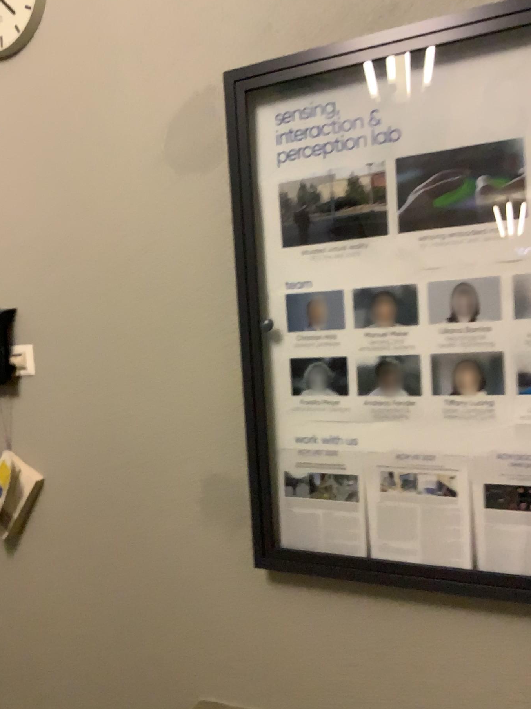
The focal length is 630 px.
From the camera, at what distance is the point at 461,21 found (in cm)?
122

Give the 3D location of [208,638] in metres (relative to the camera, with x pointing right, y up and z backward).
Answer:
(-0.14, -0.72, -1.60)

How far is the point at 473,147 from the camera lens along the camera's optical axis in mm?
1229

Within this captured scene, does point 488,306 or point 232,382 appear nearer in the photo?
point 488,306

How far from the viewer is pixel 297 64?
1.32 metres

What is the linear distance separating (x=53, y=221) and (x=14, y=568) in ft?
3.40

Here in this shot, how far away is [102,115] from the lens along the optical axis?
1.62 m

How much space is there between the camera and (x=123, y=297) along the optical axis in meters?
1.64

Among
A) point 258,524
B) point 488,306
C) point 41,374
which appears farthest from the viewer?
point 41,374

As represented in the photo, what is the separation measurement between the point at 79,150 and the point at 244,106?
505 mm

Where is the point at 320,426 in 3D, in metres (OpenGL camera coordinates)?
(0.12, -0.16, -1.42)

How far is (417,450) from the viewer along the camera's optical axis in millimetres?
1328

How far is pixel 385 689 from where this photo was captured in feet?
4.61

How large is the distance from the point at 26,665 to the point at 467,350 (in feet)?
5.24

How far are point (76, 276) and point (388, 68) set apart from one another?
0.94m

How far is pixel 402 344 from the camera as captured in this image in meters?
1.32

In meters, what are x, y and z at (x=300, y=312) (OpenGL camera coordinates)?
(0.08, 0.09, -1.41)

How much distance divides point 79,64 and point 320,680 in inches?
64.8

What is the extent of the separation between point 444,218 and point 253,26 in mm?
626

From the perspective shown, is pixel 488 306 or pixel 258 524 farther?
pixel 258 524

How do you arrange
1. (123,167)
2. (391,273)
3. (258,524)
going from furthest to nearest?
1. (123,167)
2. (258,524)
3. (391,273)

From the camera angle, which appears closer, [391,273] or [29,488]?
[391,273]

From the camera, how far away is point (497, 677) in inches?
51.1
